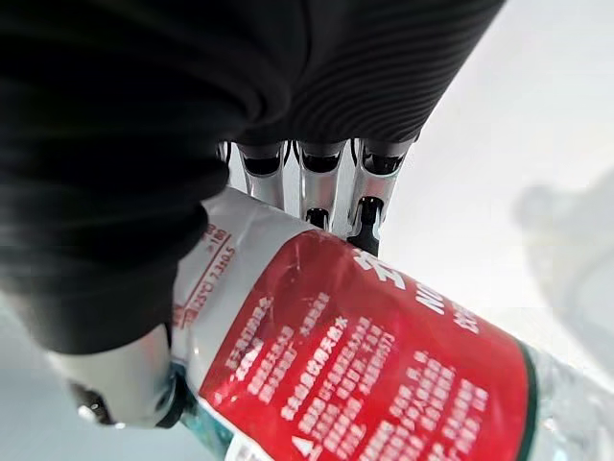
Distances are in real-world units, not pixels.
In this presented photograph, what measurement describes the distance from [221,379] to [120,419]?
3.0 centimetres

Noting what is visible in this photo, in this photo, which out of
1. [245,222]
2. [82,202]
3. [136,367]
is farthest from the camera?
[245,222]

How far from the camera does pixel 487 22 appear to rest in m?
0.05

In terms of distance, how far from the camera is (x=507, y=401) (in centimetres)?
7.1

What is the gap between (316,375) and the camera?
7.4 centimetres

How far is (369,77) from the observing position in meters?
0.06

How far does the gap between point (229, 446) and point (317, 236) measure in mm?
62

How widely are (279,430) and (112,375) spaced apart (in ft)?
0.14

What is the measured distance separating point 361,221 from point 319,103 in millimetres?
86

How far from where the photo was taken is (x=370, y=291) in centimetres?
8.6

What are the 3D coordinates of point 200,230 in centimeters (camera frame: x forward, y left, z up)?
(6.0, 2.0, 0.2)

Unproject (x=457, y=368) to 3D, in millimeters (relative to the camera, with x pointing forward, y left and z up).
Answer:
(75, -41, -32)

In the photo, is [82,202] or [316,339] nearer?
[82,202]

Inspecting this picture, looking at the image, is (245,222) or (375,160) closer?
(245,222)

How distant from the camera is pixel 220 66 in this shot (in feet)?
0.14

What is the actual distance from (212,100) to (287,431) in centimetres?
7.3

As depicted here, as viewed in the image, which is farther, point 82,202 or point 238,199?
point 238,199

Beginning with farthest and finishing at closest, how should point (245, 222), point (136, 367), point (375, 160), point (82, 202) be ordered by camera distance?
point (375, 160), point (245, 222), point (136, 367), point (82, 202)

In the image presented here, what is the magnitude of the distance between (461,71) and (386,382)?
0.42 metres

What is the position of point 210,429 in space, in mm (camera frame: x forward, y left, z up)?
(78, 23, -50)

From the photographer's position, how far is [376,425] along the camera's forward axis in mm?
70

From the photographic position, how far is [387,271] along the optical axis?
3.76 inches

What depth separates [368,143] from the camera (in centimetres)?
10.1
